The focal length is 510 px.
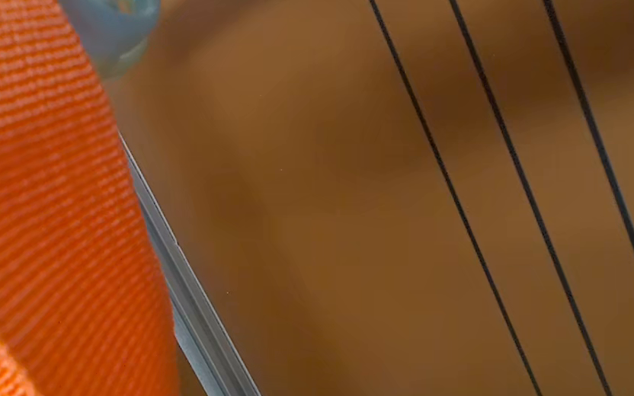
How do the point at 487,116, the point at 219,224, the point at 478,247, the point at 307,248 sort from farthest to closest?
the point at 219,224 > the point at 307,248 > the point at 478,247 > the point at 487,116

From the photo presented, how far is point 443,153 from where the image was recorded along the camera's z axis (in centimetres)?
32.8

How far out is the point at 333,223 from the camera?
40.0 cm

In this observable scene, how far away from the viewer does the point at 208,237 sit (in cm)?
50.9

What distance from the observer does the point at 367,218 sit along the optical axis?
38.1cm

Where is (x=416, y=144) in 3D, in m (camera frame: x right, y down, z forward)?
(0.053, -0.028, 0.334)

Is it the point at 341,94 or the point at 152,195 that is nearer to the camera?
the point at 341,94

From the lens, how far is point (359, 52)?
0.327 m

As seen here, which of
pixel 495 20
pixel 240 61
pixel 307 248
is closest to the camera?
pixel 495 20

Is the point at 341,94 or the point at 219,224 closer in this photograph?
the point at 341,94

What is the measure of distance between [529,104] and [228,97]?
203 millimetres

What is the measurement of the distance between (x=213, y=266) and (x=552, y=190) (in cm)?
32.0

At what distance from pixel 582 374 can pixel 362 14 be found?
23.2cm

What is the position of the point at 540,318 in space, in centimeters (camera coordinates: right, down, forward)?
(12.4, 6.8, 34.2)

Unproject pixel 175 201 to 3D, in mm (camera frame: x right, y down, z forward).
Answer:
(-146, 2, 513)

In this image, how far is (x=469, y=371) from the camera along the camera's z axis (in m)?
0.391

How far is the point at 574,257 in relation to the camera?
1.035ft

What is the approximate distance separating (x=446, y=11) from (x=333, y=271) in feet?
0.647

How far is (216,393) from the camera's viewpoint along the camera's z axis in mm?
585

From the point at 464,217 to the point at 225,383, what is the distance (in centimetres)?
35.8

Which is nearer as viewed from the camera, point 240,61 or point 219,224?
point 240,61

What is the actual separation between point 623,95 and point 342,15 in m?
0.139

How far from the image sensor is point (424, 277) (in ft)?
1.234
